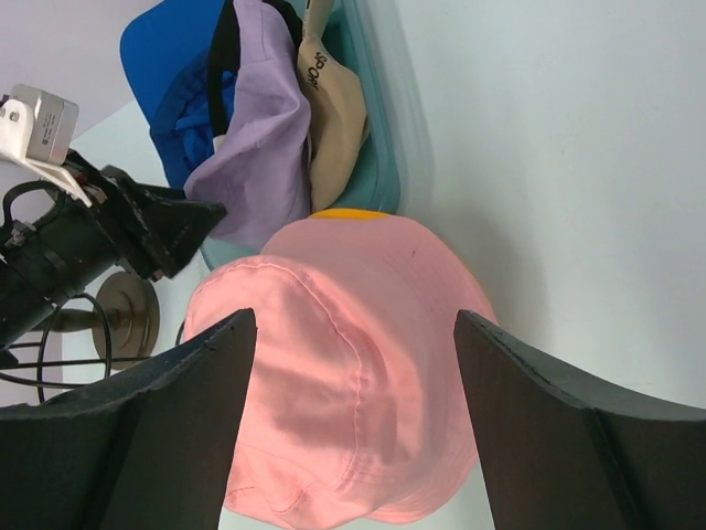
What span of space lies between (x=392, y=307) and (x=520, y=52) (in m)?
0.310

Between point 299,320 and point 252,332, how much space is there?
2.85 inches

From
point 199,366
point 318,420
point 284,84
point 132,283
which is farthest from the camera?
point 132,283

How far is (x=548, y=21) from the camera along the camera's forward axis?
39.4 cm

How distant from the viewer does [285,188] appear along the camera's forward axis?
434mm

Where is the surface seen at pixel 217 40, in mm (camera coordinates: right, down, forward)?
(-132, -214, 411)

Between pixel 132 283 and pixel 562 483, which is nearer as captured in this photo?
pixel 562 483

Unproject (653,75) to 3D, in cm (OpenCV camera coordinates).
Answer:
(24.5, -15.3, 34.8)

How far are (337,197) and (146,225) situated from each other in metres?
0.198

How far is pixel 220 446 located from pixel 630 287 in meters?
0.347

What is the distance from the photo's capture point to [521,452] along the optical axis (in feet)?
0.294

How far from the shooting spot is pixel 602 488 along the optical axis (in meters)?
0.061

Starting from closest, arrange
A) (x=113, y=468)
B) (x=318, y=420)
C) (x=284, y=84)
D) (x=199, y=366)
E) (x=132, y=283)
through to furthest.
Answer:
(x=113, y=468)
(x=199, y=366)
(x=318, y=420)
(x=284, y=84)
(x=132, y=283)

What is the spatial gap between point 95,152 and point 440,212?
0.682 m

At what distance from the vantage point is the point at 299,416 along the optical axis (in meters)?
0.213

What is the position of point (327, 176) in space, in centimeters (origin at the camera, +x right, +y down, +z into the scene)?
(-2.9, -8.8, 43.6)

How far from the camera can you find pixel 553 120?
384 millimetres

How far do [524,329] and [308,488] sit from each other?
0.774ft

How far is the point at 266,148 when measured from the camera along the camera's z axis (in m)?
0.389

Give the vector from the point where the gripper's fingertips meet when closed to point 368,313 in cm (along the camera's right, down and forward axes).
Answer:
(0.8, 0.9, 7.9)

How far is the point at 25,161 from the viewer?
264 millimetres

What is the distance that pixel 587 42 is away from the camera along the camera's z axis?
1.232ft

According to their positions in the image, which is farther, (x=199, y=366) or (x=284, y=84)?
(x=284, y=84)

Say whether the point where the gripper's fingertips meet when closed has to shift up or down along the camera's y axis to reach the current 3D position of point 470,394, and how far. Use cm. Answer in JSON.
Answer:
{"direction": "down", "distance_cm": 2.3}

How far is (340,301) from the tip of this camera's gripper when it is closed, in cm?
7.5

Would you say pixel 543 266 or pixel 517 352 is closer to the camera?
pixel 517 352

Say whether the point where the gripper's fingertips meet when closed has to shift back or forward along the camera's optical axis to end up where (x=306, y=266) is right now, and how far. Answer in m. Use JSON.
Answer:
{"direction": "forward", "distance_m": 0.079}
